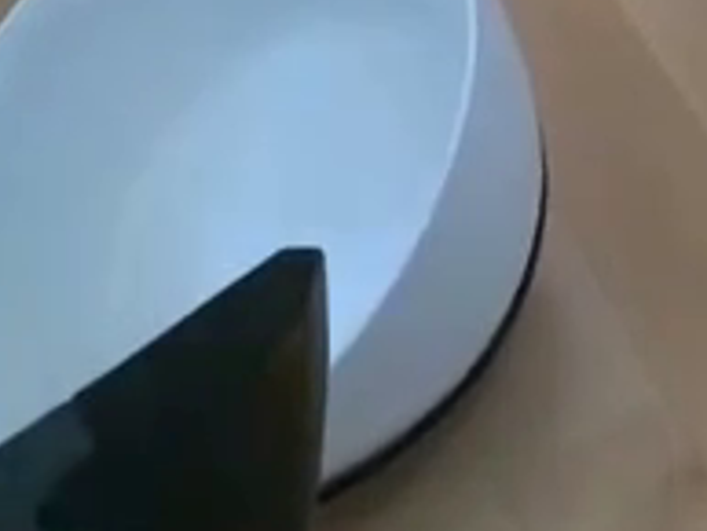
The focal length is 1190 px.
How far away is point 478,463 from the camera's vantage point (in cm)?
29.0

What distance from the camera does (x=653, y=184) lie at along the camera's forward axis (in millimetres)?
317

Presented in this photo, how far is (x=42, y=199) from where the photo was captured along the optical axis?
11.74 inches

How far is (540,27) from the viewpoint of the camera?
0.35m

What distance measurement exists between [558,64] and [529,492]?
128 mm

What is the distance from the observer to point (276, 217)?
28.7 centimetres

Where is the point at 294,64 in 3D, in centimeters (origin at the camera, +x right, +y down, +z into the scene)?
(-1.4, -5.1, 29.7)

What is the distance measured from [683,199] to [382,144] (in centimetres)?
9.4

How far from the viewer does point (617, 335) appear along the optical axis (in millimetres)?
299

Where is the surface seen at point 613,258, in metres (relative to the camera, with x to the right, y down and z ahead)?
(0.069, -0.002, 0.309)

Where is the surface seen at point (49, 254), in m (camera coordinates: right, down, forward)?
(-0.072, -0.003, 0.294)

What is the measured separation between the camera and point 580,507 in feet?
0.92

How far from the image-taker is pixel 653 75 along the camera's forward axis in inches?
13.15

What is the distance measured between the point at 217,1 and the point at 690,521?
17.1cm

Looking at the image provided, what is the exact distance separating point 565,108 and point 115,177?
0.13 metres

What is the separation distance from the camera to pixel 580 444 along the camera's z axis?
11.34 inches

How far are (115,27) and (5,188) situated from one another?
0.05m
